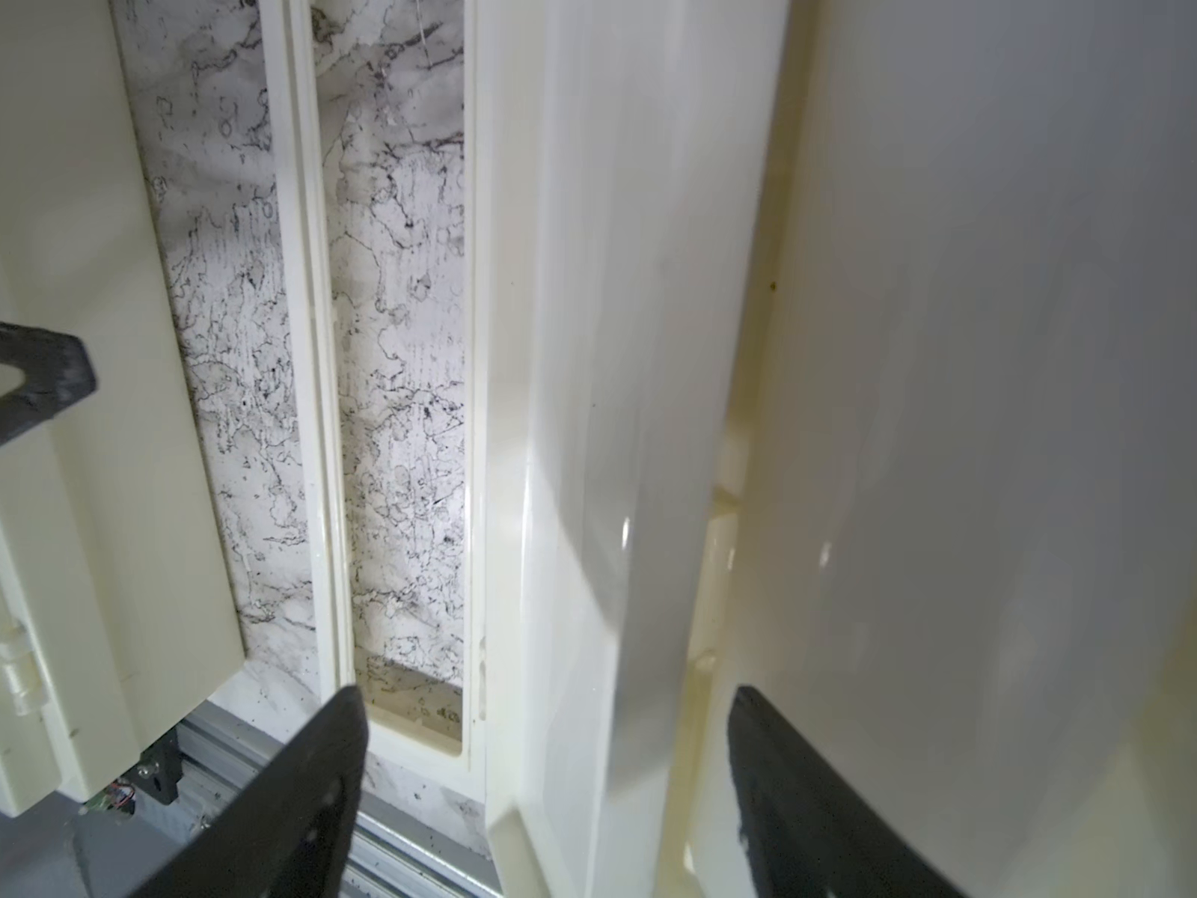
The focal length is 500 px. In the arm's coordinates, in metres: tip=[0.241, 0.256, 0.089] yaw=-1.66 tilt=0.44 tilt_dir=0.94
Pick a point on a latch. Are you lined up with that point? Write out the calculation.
Latch: pixel (12, 673)
Where the gripper would land: (645, 548)
Gap right in the picture ≈ -0.215 m
Gap up in the picture ≈ -0.051 m
Picture right, in the arm's axes = (cos(yaw), sin(yaw)) = (cos(-1.66), sin(-1.66)) = (-0.089, -0.996)
Picture up, in the arm's axes = (-sin(yaw), cos(yaw)) = (0.996, -0.089)
Move = gap right · picture right + gap up · picture up = -0.215 · (-0.089, -0.996) + (-0.051) · (0.996, -0.089) = (-0.032, 0.219) m
Target = tip + move = (0.241, 0.256) + (-0.032, 0.219) = (0.209, 0.475) m
Length of the move = √((-0.032)² + 0.219²) = 0.221 m
Lined up (within 0.02 m)? 0.221 ≥ 0.02, so no
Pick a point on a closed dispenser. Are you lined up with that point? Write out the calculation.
Closed dispenser: pixel (51, 506)
Where the gripper would land: (645, 548)
Gap right in the picture ≈ -0.208 m
Gap up in the picture ≈ 0.003 m
Picture right, in the arm's axes = (cos(yaw), sin(yaw)) = (cos(-1.66), sin(-1.66)) = (-0.089, -0.996)
Picture up, in the arm's axes = (-sin(yaw), cos(yaw)) = (0.996, -0.089)
Move = gap right · picture right + gap up · picture up = -0.208 · (-0.089, -0.996) + 0.003 · (0.996, -0.089) = (0.021, 0.207) m
Target = tip + move = (0.241, 0.256) + (0.021, 0.207) = (0.262, 0.463) m
Length of the move = √(0.021² + 0.207²) = 0.208 m
Lined up (within 0.02 m)? 0.208 ≥ 0.02, so no
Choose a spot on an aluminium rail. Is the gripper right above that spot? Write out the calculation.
Aluminium rail: pixel (224, 738)
Where the gripper would land: (645, 548)
Gap right in the picture ≈ -0.240 m
Gap up in the picture ≈ -0.157 m
Picture right, in the arm's axes = (cos(yaw), sin(yaw)) = (cos(-1.66), sin(-1.66)) = (-0.089, -0.996)
Picture up, in the arm's axes = (-sin(yaw), cos(yaw)) = (0.996, -0.089)
Move = gap right · picture right + gap up · picture up = -0.240 · (-0.089, -0.996) + (-0.157) · (0.996, -0.089) = (-0.135, 0.253) m
Target = tip + move = (0.241, 0.256) + (-0.135, 0.253) = (0.106, 0.509) m
Length of the move = √((-0.135)² + 0.253²) = 0.287 m
Lined up (within 0.02 m)? 0.287 ≥ 0.02, so no
